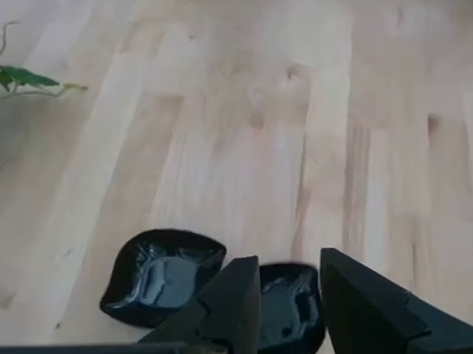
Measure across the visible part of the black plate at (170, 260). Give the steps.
Actual size ≈ 8.3 cm
Edges: (145, 326), (180, 231)
Apparent size = √((180 - 145)² + (326 - 231)²) = 101 px
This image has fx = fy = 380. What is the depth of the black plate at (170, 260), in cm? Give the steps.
Distance from the camera = focal length × actual size / apparent size = 380 × 8.3 / 101 = 31.2 cm
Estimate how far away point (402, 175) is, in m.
0.40
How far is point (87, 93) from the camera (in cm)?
41.4
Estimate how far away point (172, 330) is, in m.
0.06
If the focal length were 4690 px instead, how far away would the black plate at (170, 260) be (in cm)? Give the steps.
Distance from the camera = focal length × actual size / apparent size = 4690 × 8.3 / 101 = 385.4 cm
